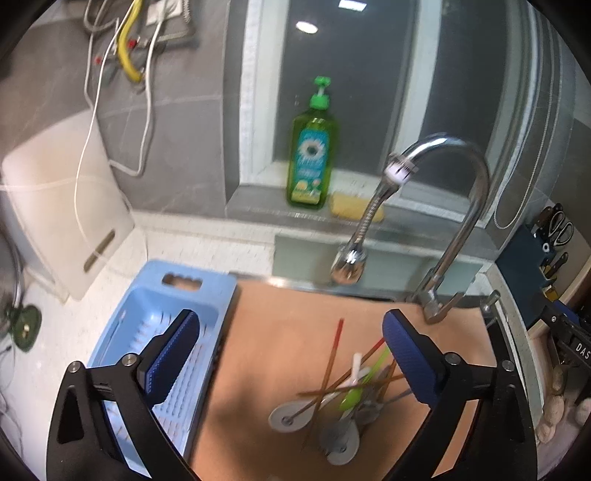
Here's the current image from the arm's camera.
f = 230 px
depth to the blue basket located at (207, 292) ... 12.6 in.
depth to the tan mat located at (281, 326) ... 13.7 in.
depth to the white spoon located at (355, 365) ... 10.9 in.
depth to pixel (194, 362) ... 11.7 in.
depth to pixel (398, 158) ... 8.6 in.
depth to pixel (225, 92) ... 13.3 in.
